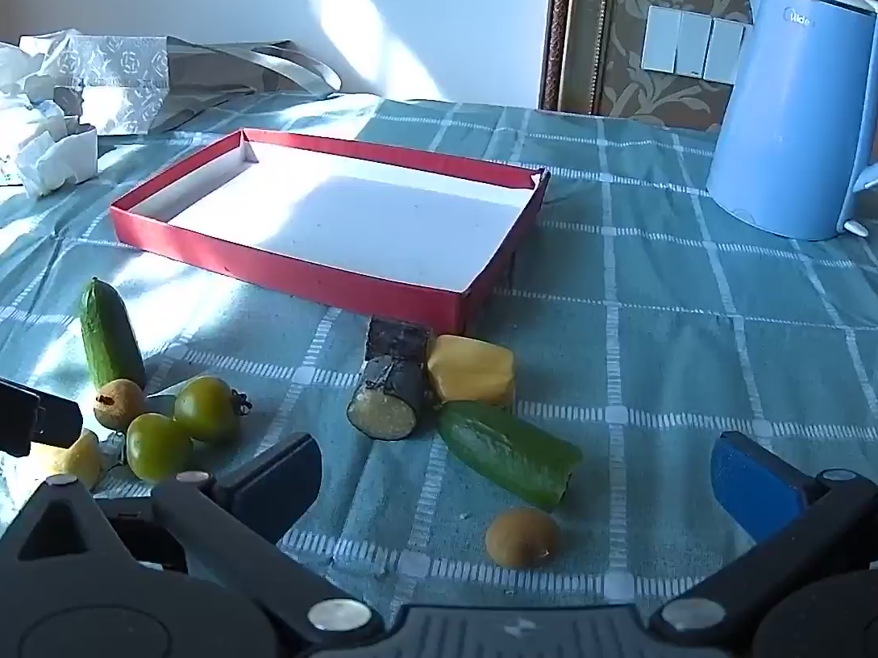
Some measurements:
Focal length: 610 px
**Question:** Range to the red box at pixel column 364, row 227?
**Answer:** roughly 46 centimetres

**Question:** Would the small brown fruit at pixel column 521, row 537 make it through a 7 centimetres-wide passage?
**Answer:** yes

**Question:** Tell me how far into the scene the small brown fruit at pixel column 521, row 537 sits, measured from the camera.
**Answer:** roughly 24 centimetres

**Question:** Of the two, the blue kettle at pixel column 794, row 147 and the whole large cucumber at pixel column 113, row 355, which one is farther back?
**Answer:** the blue kettle

